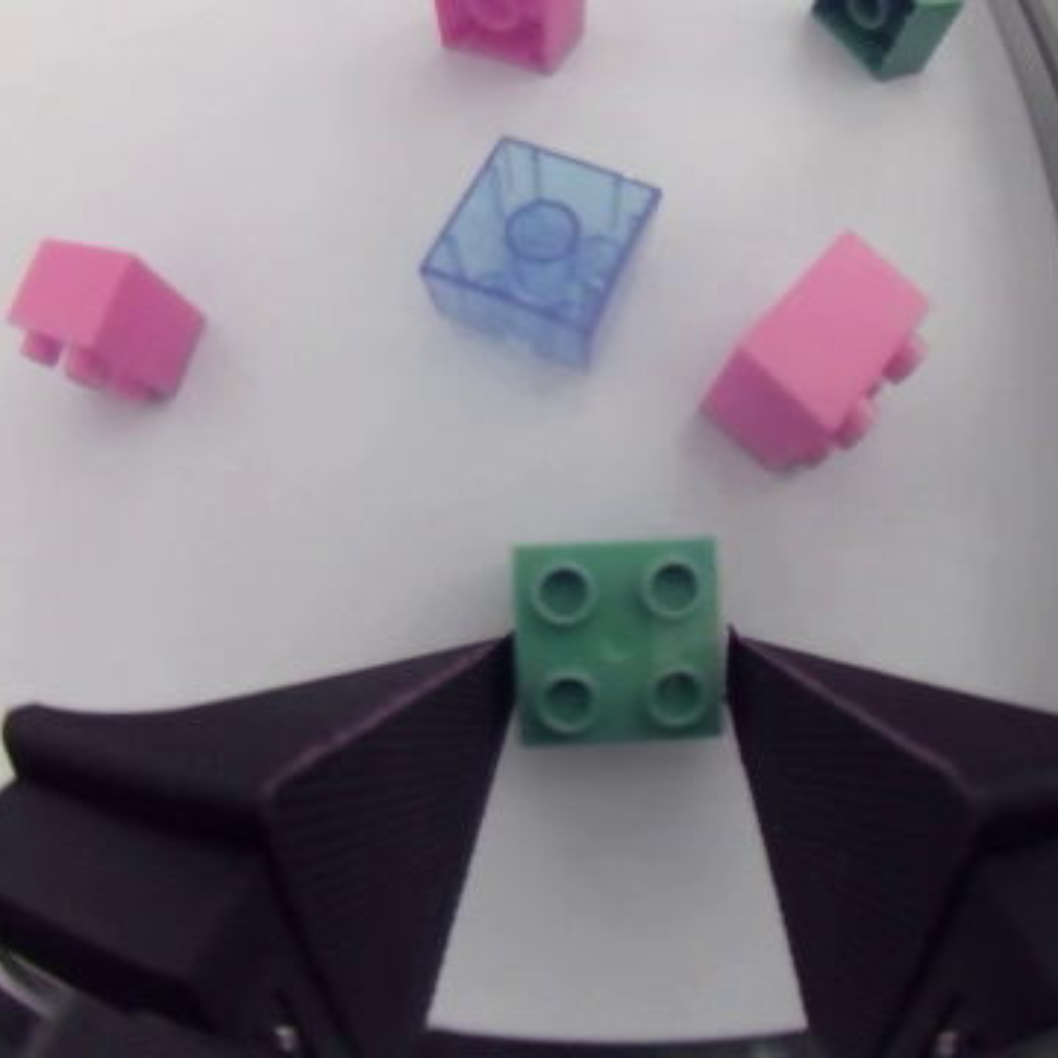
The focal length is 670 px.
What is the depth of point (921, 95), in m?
0.15
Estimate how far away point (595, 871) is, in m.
0.11
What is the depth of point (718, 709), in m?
0.10
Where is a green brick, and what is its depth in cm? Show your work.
Pixel: (621, 615)
Opposite edges: (516, 645), (719, 638)
Apparent span = sqrt((719 - 516)^2 + (645 - 638)^2) = 203 px
Actual span ≈ 3.1 cm
Distance from the camera = focal length * actual span / apparent span = 670 * 3.1 / 203 = 10.2 cm
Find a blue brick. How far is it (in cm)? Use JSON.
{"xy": [539, 248], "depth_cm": 10.6}
